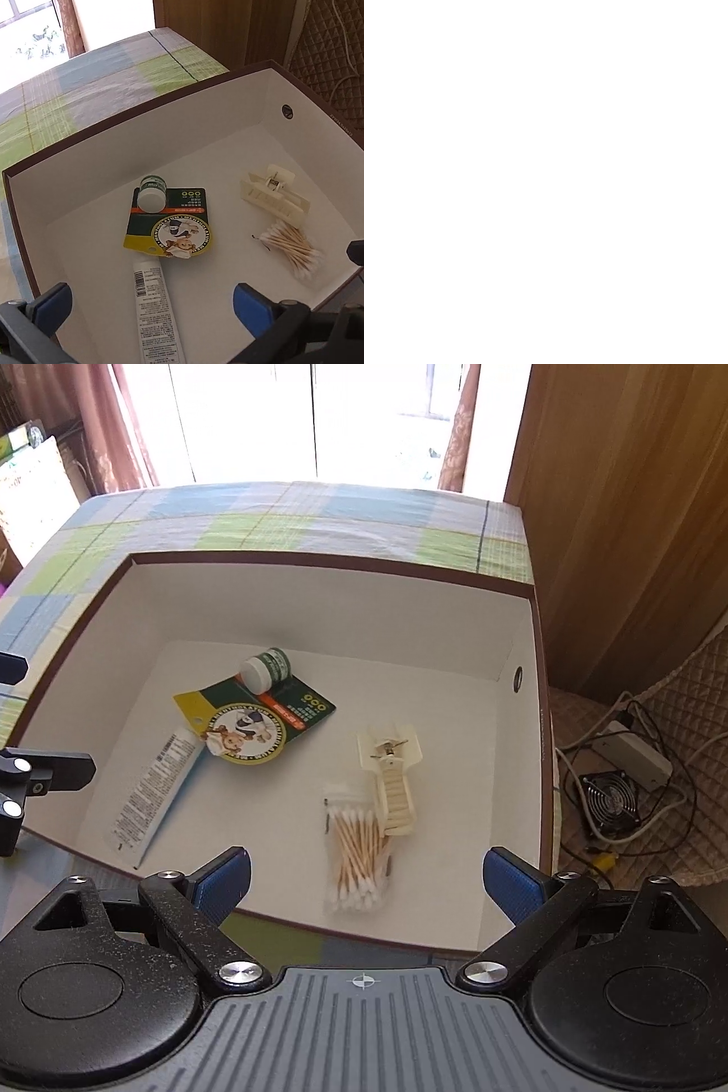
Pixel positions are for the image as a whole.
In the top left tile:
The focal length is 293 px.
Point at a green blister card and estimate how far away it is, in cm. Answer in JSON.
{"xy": [173, 227], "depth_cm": 32.1}
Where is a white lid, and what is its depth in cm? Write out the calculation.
Position in the image: (152, 198)
Endpoints: (138, 200), (165, 200)
Span in pixels = 165 - 138 = 27 px
Real span ~ 3.1 cm
Depth = focal length * real span / span in pixels = 293 * 3.1 / 27 = 33.6 cm
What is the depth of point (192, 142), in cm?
37.3
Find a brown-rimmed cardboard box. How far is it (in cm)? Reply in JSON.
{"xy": [89, 131], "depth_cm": 27.8}
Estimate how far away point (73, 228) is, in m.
0.353
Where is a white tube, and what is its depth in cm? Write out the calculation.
Position in the image: (157, 315)
Endpoints: (136, 318), (172, 309)
Span in pixels = sqrt((172 - 136)**2 + (318 - 309)**2) = 37 px
Real span ~ 3.7 cm
Depth = focal length * real span / span in pixels = 293 * 3.7 / 37 = 29.3 cm
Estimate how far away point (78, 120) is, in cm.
44.6
